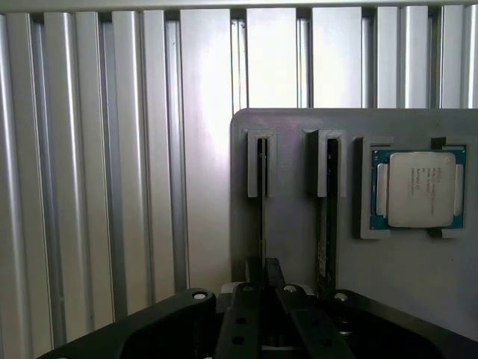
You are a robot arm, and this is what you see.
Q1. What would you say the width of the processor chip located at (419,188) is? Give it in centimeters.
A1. Around 3.8 cm

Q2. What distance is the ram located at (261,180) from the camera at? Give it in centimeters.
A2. Around 15.2 cm

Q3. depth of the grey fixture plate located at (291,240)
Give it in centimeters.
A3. Around 17.4 cm

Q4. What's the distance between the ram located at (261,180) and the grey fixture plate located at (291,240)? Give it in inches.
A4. Around 1.8 in

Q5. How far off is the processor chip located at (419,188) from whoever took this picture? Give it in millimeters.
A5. Around 161 mm

